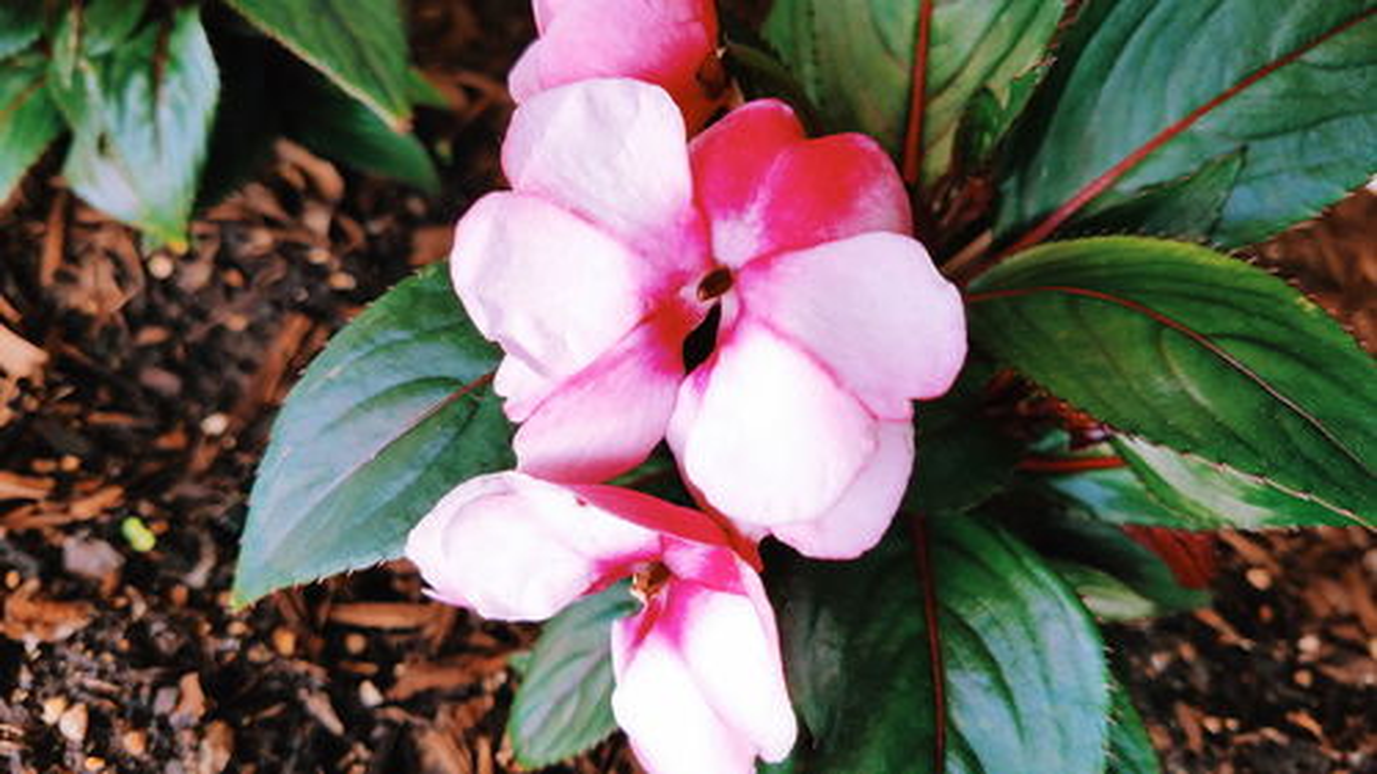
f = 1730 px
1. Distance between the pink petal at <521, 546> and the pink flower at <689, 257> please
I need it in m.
About 0.041 meters, straight-line.
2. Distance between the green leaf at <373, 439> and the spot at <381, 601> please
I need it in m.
About 0.091 meters, straight-line.
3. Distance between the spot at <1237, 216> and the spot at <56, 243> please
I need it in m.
About 0.235 meters, straight-line.
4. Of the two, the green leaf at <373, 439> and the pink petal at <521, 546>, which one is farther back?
The green leaf, I'd say.
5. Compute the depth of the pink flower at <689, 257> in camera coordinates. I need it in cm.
21.2 centimeters, roughly.
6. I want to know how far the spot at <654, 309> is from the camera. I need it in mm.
About 211 millimeters from the camera.
